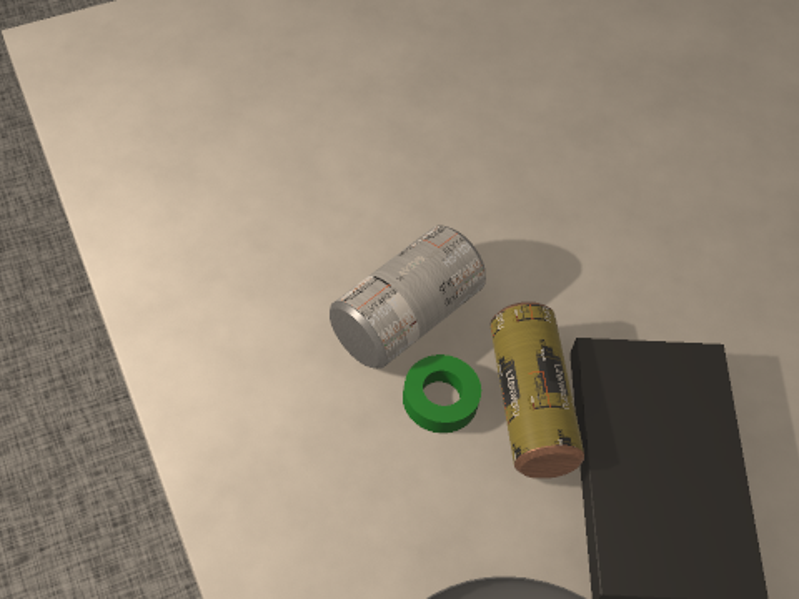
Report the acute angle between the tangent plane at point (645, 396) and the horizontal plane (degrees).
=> 0
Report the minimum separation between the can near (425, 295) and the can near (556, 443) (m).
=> 0.03
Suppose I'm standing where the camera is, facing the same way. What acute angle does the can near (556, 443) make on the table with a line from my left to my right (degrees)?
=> 84
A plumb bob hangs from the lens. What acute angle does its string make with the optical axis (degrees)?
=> 33
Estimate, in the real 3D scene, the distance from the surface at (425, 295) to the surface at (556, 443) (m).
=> 0.16
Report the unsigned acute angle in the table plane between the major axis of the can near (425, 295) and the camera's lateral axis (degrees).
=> 44
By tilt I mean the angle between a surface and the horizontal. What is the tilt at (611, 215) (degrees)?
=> 0
